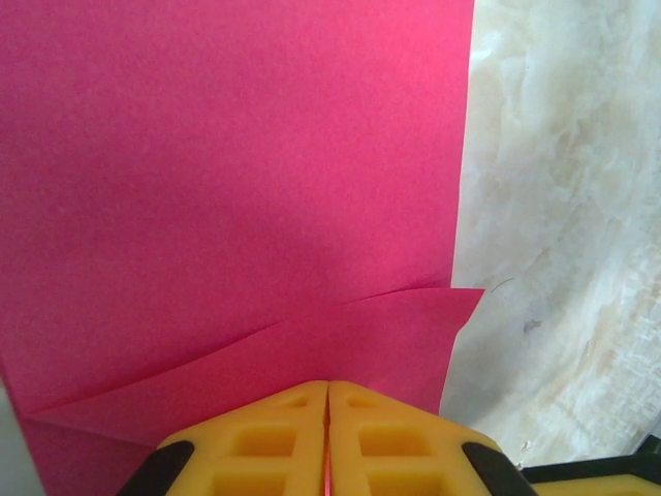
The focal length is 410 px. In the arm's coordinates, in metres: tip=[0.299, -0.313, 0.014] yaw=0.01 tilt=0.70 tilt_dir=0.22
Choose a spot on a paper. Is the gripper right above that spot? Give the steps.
Paper: pixel (225, 169)
Where the gripper would land: (325, 398)
Offset right in the image ≈ -0.020 m
Offset up in the image ≈ 0.054 m
Image right, in the arm's axes = (cos(yaw), sin(yaw)) = (cos(0.01), sin(0.01)) = (1.000, 0.010)
Image up, in the arm's axes = (-sin(yaw), cos(yaw)) = (-0.010, 1.000)
Move = offset right × image right + offset up × image up = -0.020 × (1.000, 0.010) + 0.054 × (-0.010, 1.000) = (-0.021, 0.054) m
New position = tip + move = (0.299, -0.313) + (-0.021, 0.054) = (0.278, -0.259) m
Length of the move = √((-0.021)² + 0.054²) = 0.058 m
Lined up (within 0.02 m)? 0.058 ≥ 0.02, so no
